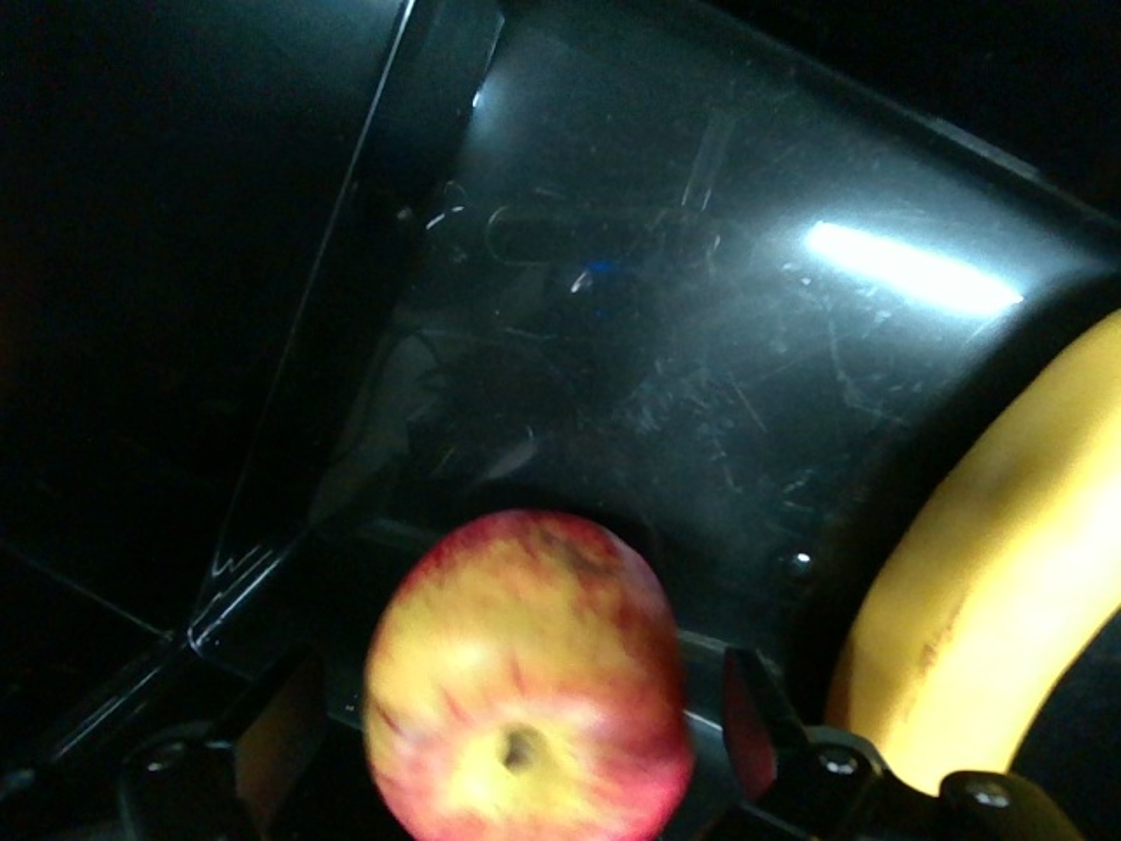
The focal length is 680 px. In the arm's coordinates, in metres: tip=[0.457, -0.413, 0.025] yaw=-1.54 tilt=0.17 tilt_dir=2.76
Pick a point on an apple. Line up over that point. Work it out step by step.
Apple: at (524, 678)
Where the gripper would land: (523, 684)
Error right in the picture ≈ 0.005 m
Error up in the picture ≈ 0.021 m
Picture right, in the arm's axes = (cos(yaw), sin(yaw)) = (cos(-1.54), sin(-1.54)) = (0.031, -1.000)
Picture up, in the arm's axes = (-sin(yaw), cos(yaw)) = (1.000, 0.031)
Move = error right × picture right + error up × picture up = 0.005 × (0.031, -1.000) + 0.021 × (1.000, 0.031) = (0.021, -0.004) m
Target = tip + move = (0.457, -0.413) + (0.021, -0.004) = (0.478, -0.417) m
Length of the move = √(0.021² + (-0.004)²) = 0.021 m
Lined up before the move (within 0.02 m)? 0.021 ≥ 0.02, so no
